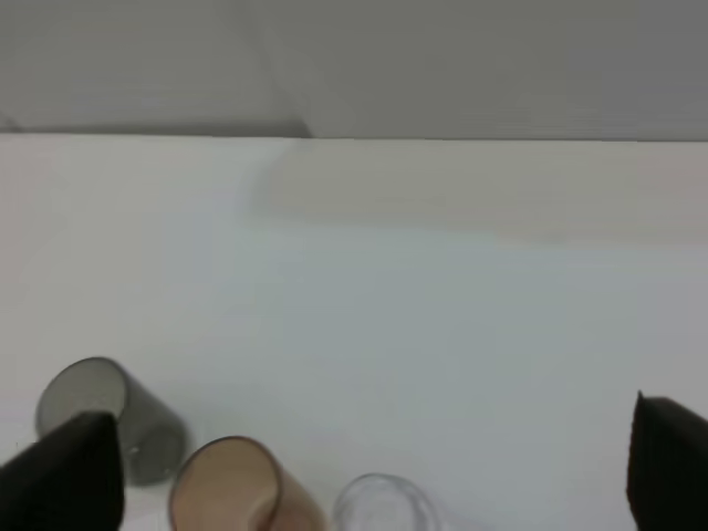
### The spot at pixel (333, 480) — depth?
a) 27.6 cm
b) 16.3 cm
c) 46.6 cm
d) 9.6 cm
c

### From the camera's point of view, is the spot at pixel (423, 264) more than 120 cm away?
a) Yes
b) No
b

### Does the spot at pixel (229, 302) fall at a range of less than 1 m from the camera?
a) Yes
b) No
a

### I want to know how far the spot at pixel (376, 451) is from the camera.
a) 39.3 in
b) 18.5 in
b

